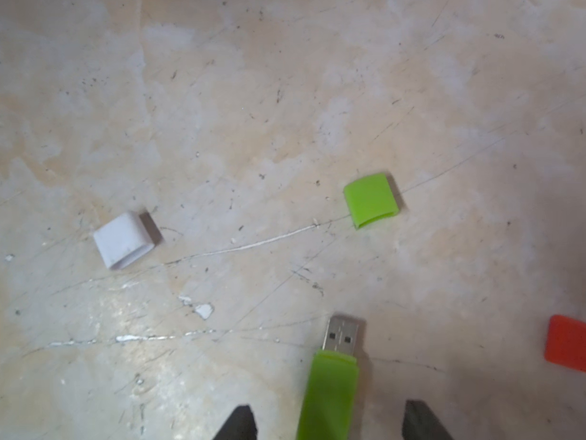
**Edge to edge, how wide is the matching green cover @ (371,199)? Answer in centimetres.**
Maybe 2 centimetres.

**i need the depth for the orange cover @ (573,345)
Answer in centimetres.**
12 centimetres, roughly.

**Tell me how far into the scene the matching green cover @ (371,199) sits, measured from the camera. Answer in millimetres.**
Around 131 millimetres.

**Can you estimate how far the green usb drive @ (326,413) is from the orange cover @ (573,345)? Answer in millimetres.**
Roughly 97 millimetres.

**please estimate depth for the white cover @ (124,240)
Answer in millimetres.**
131 millimetres or so.

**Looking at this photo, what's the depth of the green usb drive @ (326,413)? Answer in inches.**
About 5 inches.

